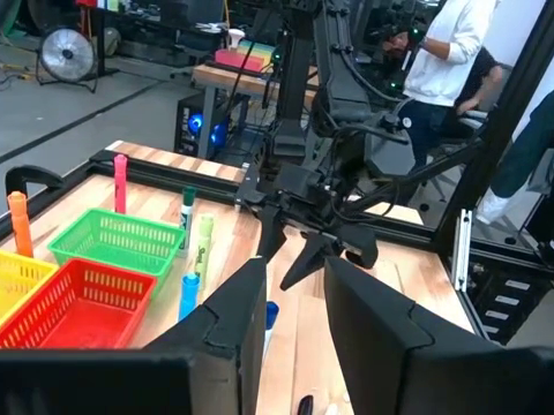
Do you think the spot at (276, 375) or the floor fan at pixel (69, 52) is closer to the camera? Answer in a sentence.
The spot at (276, 375) is closer.
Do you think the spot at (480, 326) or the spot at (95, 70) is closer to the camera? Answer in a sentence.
The spot at (480, 326) is closer.
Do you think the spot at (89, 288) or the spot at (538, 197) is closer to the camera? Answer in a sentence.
The spot at (89, 288) is closer.
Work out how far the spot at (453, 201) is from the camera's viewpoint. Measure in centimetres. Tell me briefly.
Maybe 71.7cm.
